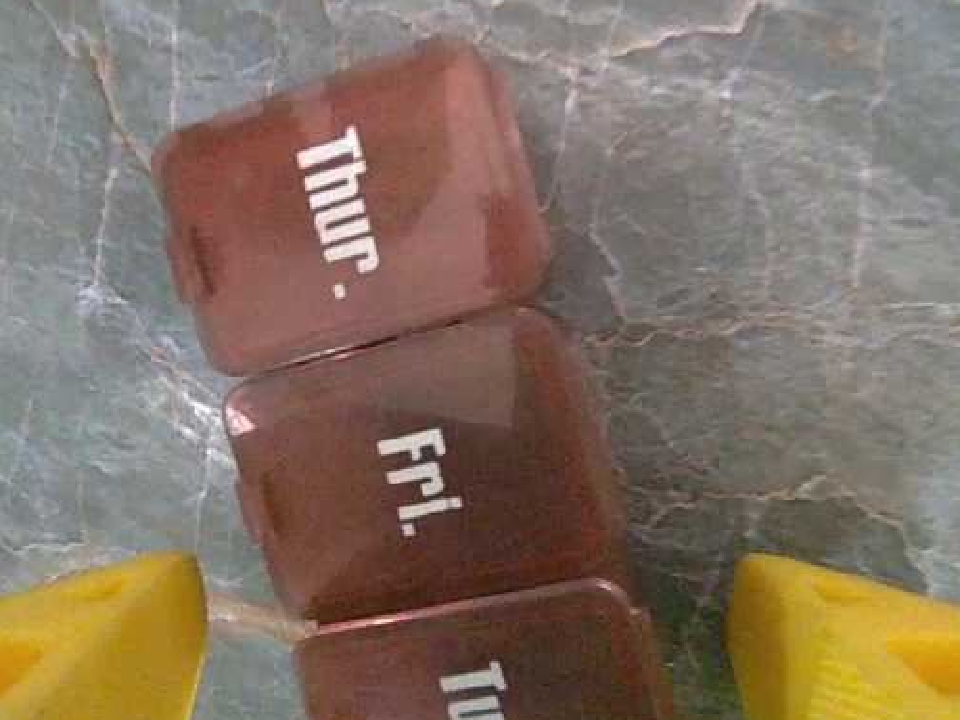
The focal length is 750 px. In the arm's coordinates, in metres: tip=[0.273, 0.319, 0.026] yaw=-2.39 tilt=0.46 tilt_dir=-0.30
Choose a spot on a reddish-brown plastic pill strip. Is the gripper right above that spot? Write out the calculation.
Reddish-brown plastic pill strip: pixel (401, 470)
Spot straight below the gripper: (468, 591)
Gap right in the image ~ -0.004 m
Gap up in the image ~ 0.019 m
Image right, in the arm's axes = (cos(yaw), sin(yaw)) = (cos(-2.39), sin(-2.39)) = (-0.731, -0.683)
Image up, in the arm's axes = (-sin(yaw), cos(yaw)) = (0.683, -0.731)
Move = gap right * image right + gap up * image up = -0.004 * (-0.731, -0.683) + 0.019 * (0.683, -0.731) = (0.016, -0.011) m
Target = tip + move = (0.273, 0.319) + (0.016, -0.011) = (0.289, 0.308) m
Length of the move = sqrt(0.016**2 + (-0.011)**2) = 0.019 m
Lined up (within 0.02 m)? 0.019 < 0.02, so yes
